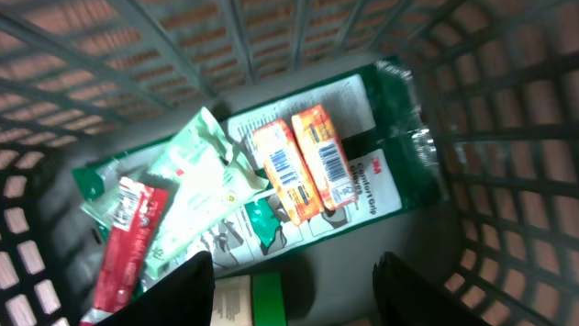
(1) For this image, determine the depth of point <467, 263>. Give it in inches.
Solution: The depth is 10.4 in.
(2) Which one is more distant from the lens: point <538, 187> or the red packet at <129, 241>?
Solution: It would be the red packet at <129, 241>.
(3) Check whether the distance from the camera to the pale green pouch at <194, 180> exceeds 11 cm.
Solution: yes
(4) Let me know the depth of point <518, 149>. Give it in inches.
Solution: Somewhere near 7.7 in.
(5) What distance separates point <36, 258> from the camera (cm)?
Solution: The camera is 24.2 cm from point <36, 258>.
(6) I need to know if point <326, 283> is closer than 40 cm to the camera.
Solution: yes
